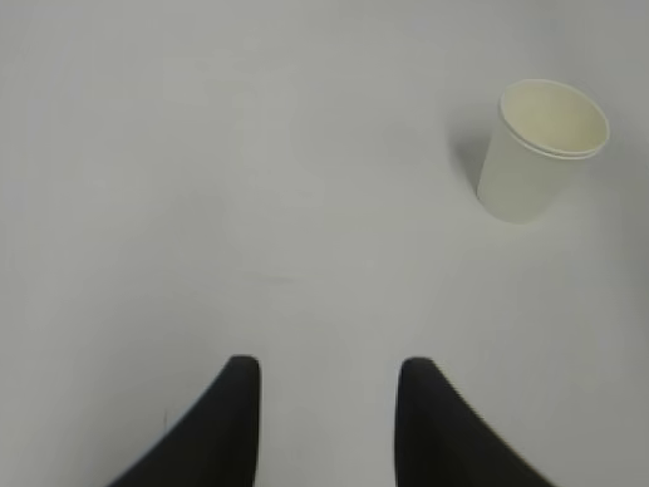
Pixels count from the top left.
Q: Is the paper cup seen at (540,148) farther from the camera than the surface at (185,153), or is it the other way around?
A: the surface at (185,153)
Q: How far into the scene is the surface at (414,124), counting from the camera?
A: 20.2 inches
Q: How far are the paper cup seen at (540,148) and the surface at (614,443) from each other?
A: 7.1 inches
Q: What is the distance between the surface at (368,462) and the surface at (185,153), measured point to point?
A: 10.2 inches
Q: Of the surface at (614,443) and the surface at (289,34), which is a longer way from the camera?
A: the surface at (289,34)
